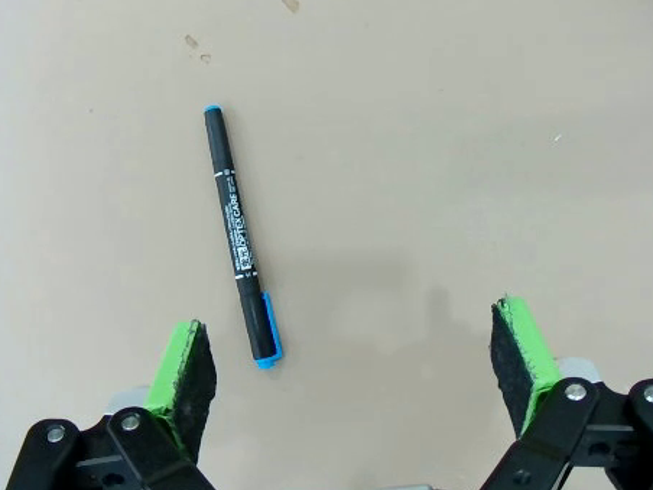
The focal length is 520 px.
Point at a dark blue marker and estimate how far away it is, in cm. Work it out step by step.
Position in the image: (237, 237)
Edges: (211, 105), (270, 366)
Size in pixels = sqrt((270 - 211)^2 + (366 - 105)^2) = 268 px
Physical size ≈ 13.2 cm
Depth = focal length * physical size / size in pixels = 520 * 13.2 / 268 = 25.6 cm
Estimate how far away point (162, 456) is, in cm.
8.3
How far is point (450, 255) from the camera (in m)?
0.240
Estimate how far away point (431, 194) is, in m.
0.244
